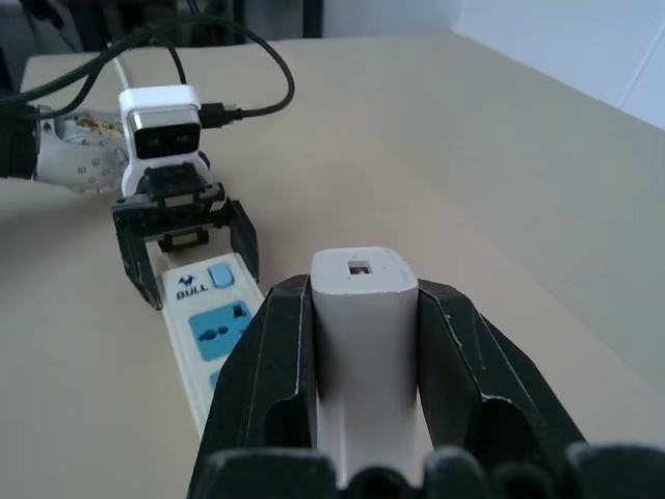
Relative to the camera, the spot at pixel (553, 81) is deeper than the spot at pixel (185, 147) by forty-one centimetres.
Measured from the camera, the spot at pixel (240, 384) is six centimetres away.
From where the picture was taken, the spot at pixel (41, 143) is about thirty centimetres away.
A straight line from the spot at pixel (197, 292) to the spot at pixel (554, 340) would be twenty-five centimetres long.
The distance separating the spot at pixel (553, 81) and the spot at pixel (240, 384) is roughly eighty centimetres.
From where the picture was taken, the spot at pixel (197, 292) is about twenty-six centimetres away.
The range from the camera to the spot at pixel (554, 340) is twenty-nine centimetres.
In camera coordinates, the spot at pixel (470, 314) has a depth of seven centimetres.
